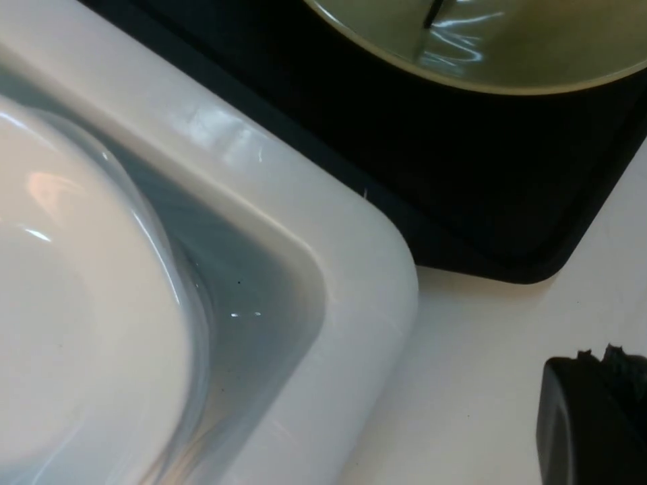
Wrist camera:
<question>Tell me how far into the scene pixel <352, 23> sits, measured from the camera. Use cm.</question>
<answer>29.0 centimetres</answer>
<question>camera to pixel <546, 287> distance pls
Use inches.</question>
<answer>11.4 inches</answer>
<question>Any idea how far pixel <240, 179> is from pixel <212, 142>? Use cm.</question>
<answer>1.2 centimetres</answer>
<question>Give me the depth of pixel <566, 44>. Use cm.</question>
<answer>28.0 centimetres</answer>
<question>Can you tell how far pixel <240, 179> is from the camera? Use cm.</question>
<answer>14.3 centimetres</answer>
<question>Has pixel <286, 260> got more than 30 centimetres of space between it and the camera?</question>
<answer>No</answer>
